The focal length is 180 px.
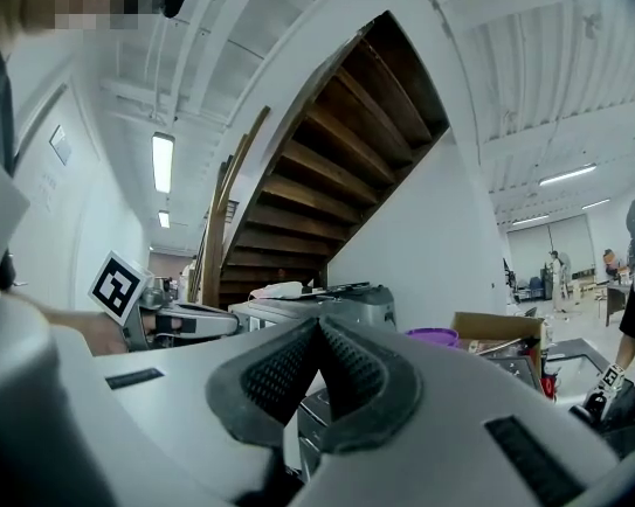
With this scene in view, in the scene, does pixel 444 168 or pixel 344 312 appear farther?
pixel 444 168

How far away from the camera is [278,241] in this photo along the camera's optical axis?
1.650 m

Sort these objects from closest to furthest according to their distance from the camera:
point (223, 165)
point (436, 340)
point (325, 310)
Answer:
point (436, 340), point (325, 310), point (223, 165)

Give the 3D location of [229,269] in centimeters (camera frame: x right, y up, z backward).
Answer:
(-88.6, -17.1, -169.7)

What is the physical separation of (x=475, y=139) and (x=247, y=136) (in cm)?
204.0

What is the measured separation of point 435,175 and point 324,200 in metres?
1.056

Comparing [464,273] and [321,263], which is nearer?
[464,273]

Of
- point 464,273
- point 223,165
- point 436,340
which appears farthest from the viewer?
point 223,165

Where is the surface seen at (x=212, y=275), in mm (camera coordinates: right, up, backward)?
(-932, -207, -1449)

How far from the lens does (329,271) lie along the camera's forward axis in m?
2.178

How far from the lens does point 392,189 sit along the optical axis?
1.595m

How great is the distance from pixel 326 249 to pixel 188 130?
189.5cm

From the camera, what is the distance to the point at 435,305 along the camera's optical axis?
4.306ft

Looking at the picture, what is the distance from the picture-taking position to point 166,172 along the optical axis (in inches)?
53.98

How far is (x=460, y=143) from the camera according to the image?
3.836ft

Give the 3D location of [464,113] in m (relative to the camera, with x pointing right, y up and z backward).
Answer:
(1.143, 1.045, -0.859)

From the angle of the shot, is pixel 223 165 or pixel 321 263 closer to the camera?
pixel 223 165

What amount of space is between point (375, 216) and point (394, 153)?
653mm

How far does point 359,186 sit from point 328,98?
0.786 metres

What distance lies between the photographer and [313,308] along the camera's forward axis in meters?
0.765

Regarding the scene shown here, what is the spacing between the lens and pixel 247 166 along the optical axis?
4.617ft

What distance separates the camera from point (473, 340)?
28.66 inches

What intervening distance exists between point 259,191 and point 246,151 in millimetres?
447
